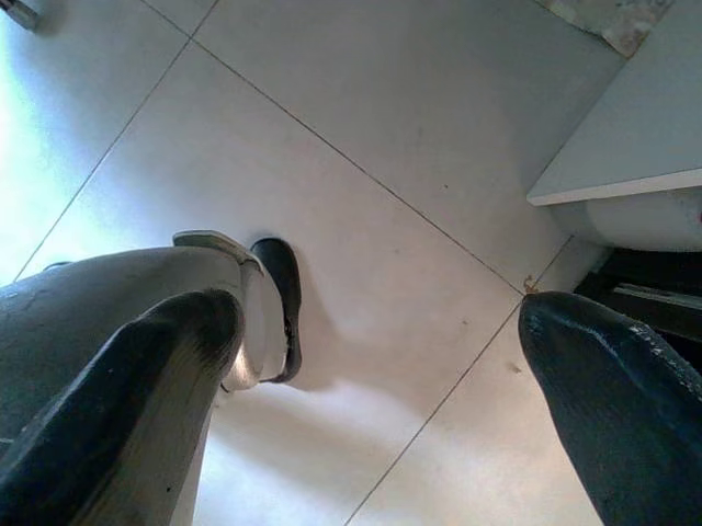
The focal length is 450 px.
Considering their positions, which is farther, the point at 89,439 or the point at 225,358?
the point at 225,358

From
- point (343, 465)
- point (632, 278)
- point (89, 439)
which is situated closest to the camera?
point (89, 439)

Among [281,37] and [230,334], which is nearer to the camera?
[230,334]

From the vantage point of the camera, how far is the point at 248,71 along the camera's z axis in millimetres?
581

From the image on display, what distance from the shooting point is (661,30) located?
0.528 m

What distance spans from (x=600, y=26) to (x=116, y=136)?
64.5cm

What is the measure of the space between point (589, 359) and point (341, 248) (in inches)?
20.99

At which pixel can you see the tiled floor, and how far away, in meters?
(417, 144), 0.593 meters

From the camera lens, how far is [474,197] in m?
0.602

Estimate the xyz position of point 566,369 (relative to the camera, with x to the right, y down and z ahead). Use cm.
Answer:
(4.0, 2.1, 8.3)

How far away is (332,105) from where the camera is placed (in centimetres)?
58.6

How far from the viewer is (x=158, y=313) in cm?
8.0

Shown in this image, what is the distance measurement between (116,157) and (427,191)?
0.417m

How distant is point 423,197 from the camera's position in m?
0.601

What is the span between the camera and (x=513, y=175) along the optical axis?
59.9 cm

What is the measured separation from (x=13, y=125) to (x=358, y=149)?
455 mm

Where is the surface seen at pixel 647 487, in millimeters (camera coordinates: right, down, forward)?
(43, 33, 65)

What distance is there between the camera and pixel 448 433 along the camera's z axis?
631 mm
